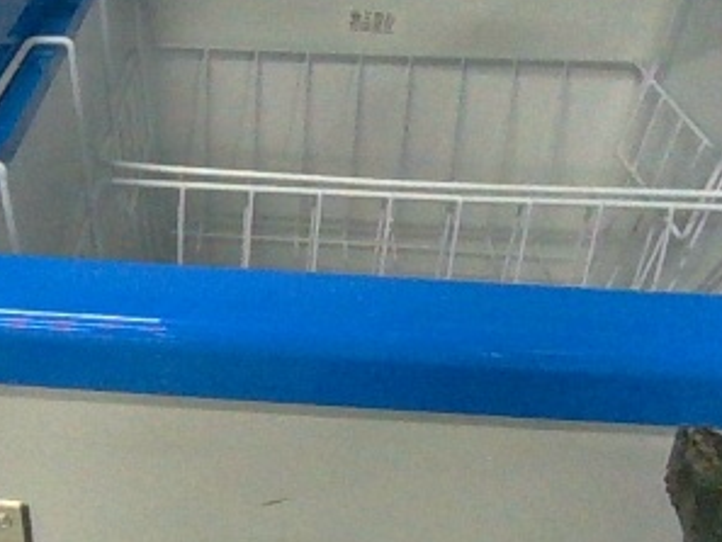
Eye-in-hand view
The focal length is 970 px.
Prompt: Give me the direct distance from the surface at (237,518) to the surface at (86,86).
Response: Measured in 3D, the distance from the surface at (237,518) to the surface at (86,86) is 306 mm.

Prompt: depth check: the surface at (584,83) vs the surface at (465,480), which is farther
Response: Given the surface at (584,83) and the surface at (465,480), the farther one from the lens is the surface at (584,83).

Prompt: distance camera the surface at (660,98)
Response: The surface at (660,98) sits 738 mm from the camera.

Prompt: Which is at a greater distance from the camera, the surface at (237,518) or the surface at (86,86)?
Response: Comparing the surface at (237,518) with the surface at (86,86), the object at greater depth is the surface at (86,86).

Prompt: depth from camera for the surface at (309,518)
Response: The distance from the camera to the surface at (309,518) is 270 mm.

